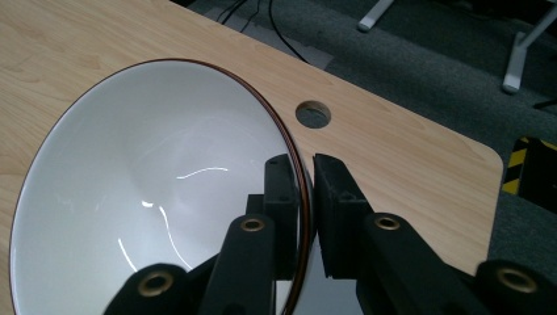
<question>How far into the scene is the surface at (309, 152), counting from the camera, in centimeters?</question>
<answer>Somewhere near 35.8 centimeters.</answer>
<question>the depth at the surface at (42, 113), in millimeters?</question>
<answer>359 millimeters or so.</answer>
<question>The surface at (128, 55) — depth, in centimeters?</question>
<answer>The camera is 42.0 centimeters from the surface at (128, 55).</answer>
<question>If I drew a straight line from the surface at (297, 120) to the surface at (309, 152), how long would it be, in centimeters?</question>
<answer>I'd say 5.7 centimeters.</answer>
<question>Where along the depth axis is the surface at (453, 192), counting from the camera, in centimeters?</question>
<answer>Maybe 34.1 centimeters.</answer>
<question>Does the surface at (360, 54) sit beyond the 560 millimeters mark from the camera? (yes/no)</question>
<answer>Yes.</answer>
